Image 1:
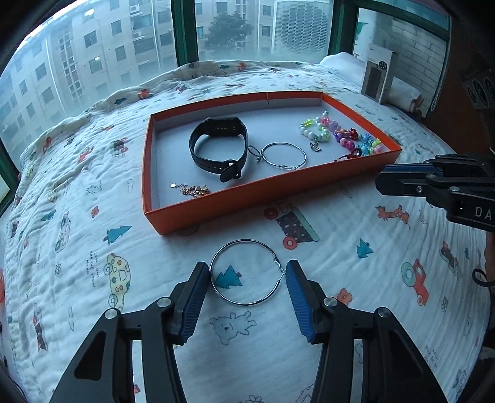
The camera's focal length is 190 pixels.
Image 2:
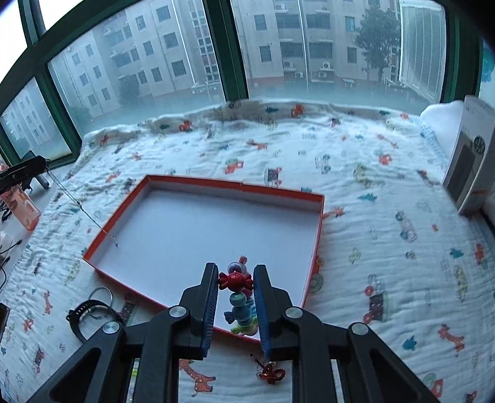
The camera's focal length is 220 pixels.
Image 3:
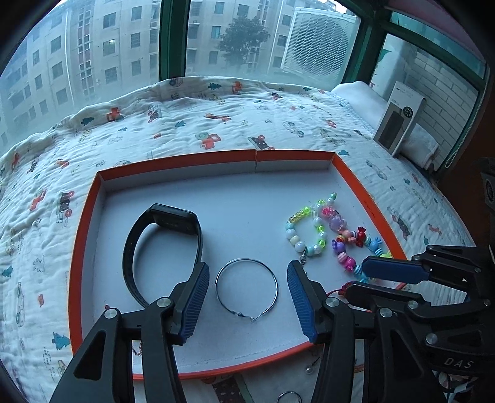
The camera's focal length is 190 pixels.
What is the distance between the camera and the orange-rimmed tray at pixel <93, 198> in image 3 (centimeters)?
I'd say 14.6 centimeters.
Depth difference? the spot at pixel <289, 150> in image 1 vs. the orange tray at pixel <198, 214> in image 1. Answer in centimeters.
Around 6.8 centimeters, I think.
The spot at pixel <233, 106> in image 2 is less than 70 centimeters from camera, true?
yep
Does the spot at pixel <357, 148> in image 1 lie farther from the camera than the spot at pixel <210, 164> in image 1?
yep
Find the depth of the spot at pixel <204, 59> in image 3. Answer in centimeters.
31.2 centimeters or so.
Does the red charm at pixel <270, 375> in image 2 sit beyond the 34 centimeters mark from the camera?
nope
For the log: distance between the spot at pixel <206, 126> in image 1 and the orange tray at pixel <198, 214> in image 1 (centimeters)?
Straight line: 12.9 centimeters.
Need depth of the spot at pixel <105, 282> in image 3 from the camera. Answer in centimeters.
The spot at pixel <105, 282> in image 3 sits about 12.3 centimeters away.
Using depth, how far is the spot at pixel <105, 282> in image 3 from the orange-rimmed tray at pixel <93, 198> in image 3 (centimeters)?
Roughly 8.6 centimeters.
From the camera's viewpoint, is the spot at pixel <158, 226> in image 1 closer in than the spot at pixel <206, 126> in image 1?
yep
